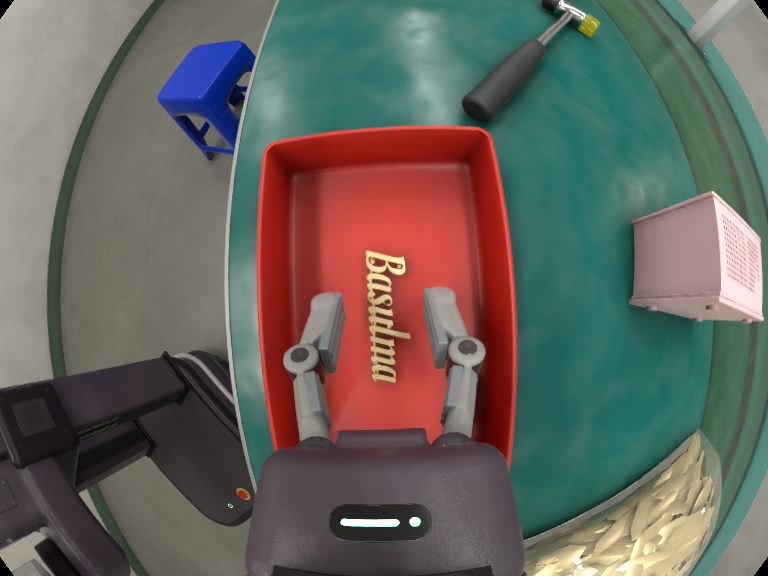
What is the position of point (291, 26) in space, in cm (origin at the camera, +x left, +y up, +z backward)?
(8.9, 25.0, -17.8)

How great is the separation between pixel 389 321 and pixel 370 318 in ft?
0.034

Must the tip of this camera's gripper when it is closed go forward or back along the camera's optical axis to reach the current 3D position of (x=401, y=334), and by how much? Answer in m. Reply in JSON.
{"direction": "forward", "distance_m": 0.032}

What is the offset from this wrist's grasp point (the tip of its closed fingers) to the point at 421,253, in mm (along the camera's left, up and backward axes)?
(-21, 32, -39)

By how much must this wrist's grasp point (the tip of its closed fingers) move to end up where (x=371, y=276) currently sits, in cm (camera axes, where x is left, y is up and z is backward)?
(0.7, 1.9, -3.4)

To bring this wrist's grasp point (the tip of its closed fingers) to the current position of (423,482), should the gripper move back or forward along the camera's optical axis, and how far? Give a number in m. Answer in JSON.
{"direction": "back", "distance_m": 0.073}

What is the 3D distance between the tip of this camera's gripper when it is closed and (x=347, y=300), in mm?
45

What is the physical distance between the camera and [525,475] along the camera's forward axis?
0.151 metres

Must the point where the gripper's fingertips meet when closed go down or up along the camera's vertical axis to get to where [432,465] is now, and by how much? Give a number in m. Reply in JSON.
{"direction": "down", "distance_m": 0.024}

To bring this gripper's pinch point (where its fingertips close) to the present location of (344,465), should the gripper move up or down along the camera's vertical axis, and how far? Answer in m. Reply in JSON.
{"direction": "down", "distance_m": 0.024}

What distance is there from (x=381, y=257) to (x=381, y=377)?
0.066 meters

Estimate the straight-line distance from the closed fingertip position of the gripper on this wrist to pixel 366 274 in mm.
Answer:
45

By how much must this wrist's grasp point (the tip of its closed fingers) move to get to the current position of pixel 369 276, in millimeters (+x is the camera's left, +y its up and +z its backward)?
(8, 19, -34)

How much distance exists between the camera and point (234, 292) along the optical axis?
16.4 cm

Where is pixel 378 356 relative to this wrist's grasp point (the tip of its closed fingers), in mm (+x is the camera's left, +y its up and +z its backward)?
(3, -25, -33)

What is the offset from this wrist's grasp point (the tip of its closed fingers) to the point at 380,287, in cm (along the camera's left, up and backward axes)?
(0.2, 1.3, -3.4)

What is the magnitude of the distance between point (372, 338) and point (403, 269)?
0.041 m

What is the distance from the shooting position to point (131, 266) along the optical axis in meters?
0.959

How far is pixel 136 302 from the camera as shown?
0.948 metres

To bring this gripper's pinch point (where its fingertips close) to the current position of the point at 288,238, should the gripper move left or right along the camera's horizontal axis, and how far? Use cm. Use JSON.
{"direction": "left", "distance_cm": 5.7}
